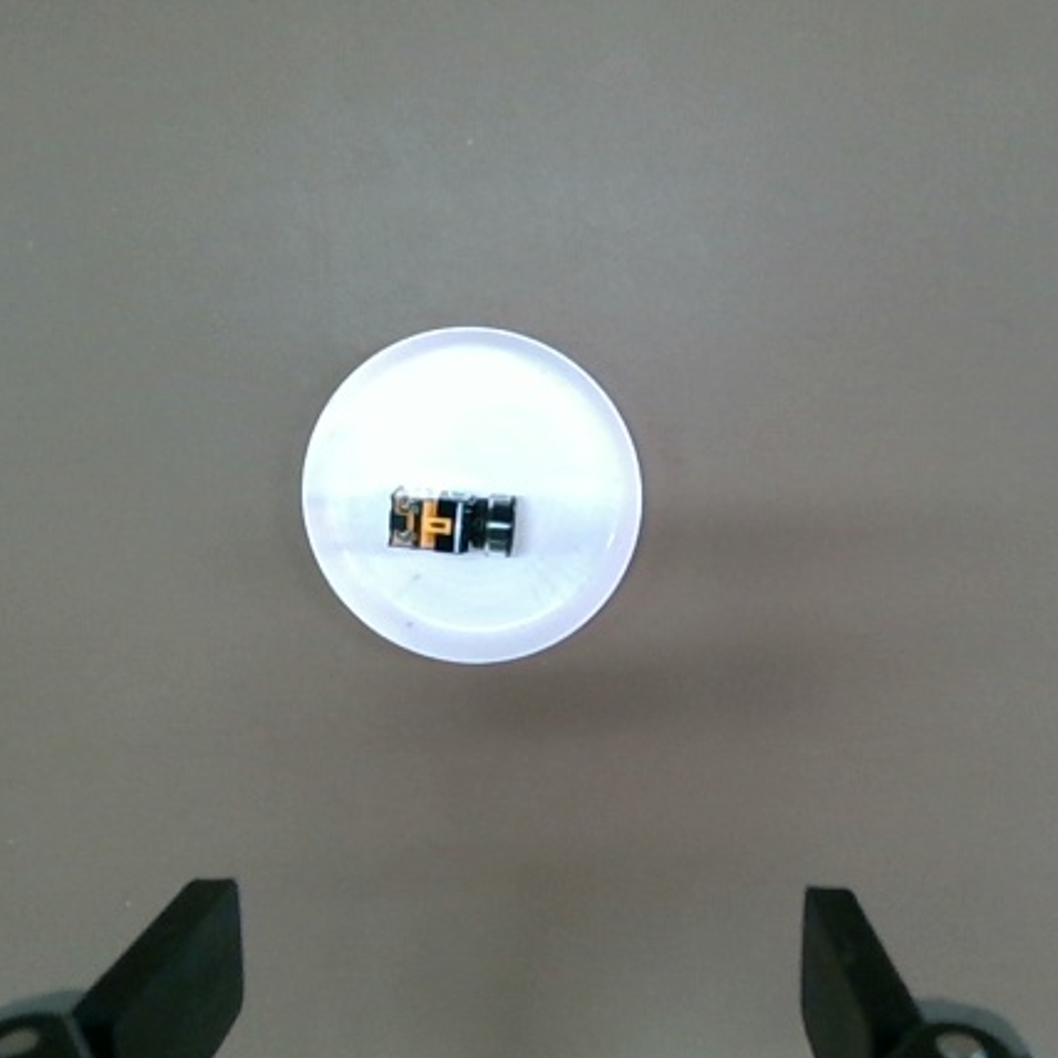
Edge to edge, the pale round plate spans 185 millimeters.
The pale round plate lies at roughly 532 millimeters from the camera.
